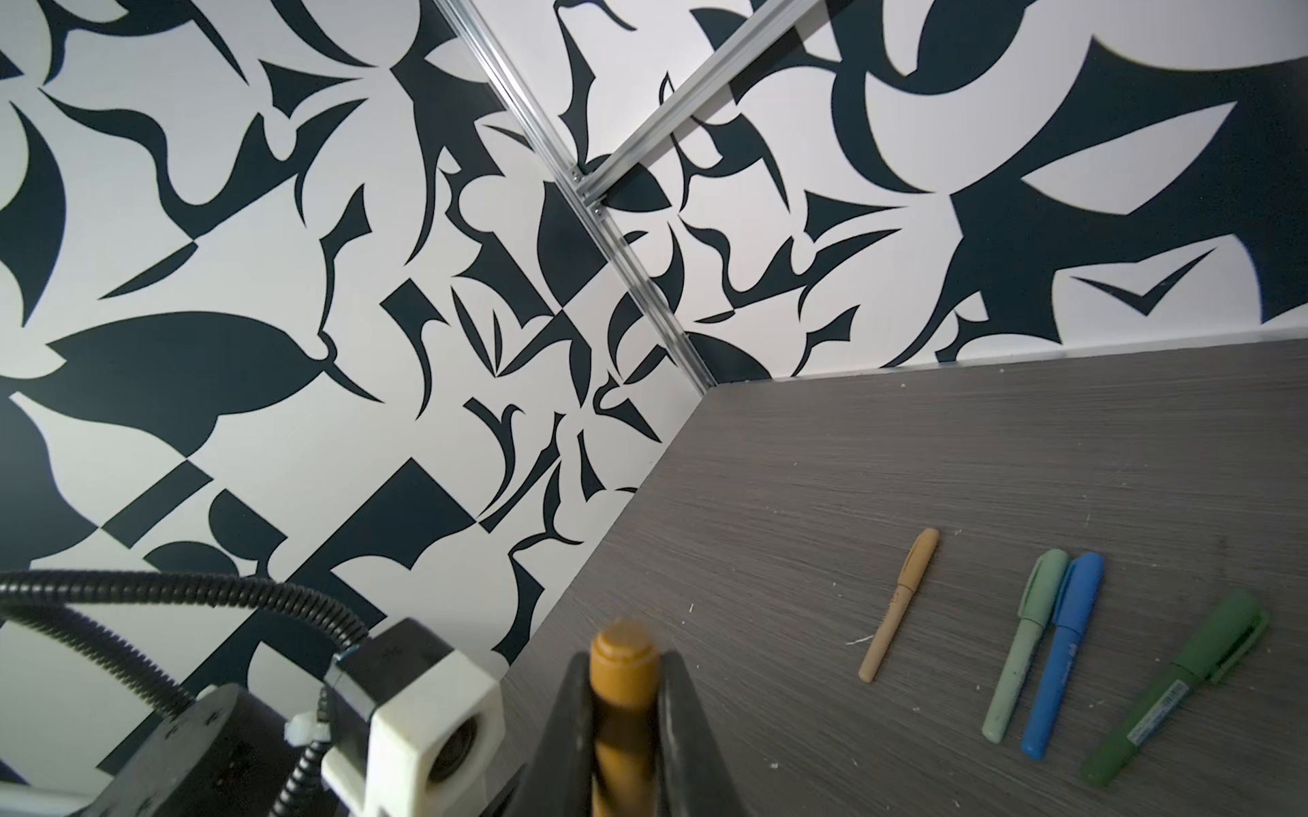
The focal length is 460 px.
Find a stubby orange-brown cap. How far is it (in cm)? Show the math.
Pixel: (624, 653)
Edge pixels: (590, 665), (659, 665)
Apparent size = 659 - 590 = 69 px
True size ≈ 1.2 cm
Depth = focal length * true size / apparent size = 460 * 1.2 / 69 = 8.0 cm
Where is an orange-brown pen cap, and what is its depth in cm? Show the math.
Pixel: (924, 549)
Edge pixels: (905, 586), (932, 528)
Apparent size = sqrt((932 - 905)^2 + (586 - 528)^2) = 64 px
True size ≈ 5.5 cm
Depth = focal length * true size / apparent size = 460 * 5.5 / 64 = 39.5 cm
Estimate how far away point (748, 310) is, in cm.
73.9
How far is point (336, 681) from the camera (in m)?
0.14
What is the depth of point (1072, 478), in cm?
37.2
